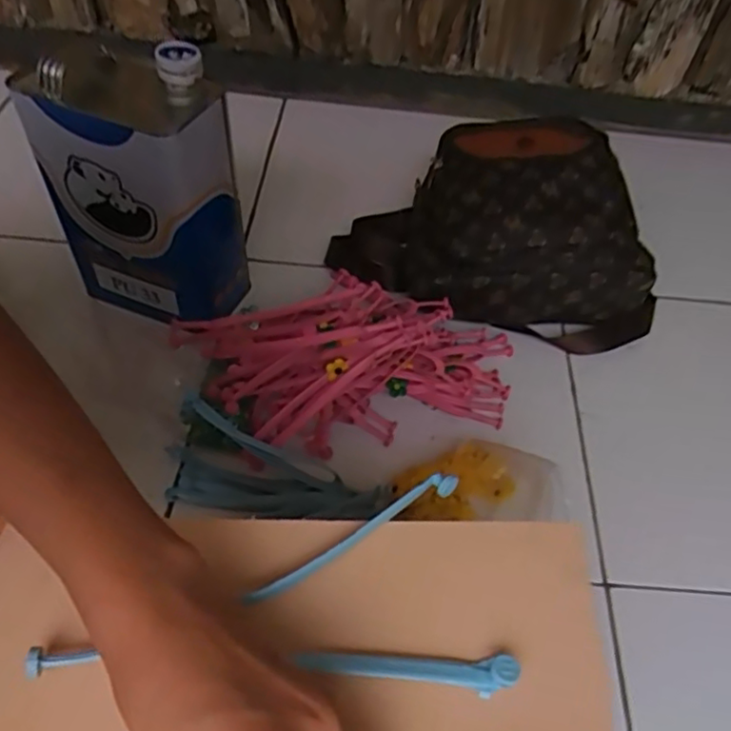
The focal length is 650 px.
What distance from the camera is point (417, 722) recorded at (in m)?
0.257

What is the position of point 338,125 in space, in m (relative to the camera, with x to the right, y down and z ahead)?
(-0.040, -0.372, 1.041)

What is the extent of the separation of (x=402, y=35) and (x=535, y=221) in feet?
1.540

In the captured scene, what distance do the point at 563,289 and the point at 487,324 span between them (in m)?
0.101

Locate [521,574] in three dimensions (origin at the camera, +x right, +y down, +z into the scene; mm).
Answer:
(75, 101, 302)

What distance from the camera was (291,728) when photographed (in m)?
0.206

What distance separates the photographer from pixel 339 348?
24.54 inches

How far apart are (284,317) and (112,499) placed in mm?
411

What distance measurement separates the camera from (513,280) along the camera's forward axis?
2.187ft

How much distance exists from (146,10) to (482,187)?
0.602m

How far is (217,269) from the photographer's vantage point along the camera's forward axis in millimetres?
707

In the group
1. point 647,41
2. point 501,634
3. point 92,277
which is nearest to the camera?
point 501,634

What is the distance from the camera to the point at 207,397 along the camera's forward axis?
0.607 meters

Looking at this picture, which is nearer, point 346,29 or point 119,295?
point 119,295

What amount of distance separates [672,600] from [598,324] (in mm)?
316

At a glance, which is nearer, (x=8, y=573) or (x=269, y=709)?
(x=269, y=709)

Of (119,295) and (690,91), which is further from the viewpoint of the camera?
(690,91)

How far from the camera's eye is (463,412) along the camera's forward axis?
2.149 ft

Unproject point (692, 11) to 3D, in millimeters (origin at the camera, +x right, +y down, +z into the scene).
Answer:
(445, -478, 891)

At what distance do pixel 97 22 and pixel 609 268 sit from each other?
0.812 metres

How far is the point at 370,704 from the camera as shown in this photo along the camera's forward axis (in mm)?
260

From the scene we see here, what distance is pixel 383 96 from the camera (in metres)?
1.017

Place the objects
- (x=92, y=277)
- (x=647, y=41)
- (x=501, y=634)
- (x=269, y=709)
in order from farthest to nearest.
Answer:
(x=647, y=41)
(x=92, y=277)
(x=501, y=634)
(x=269, y=709)
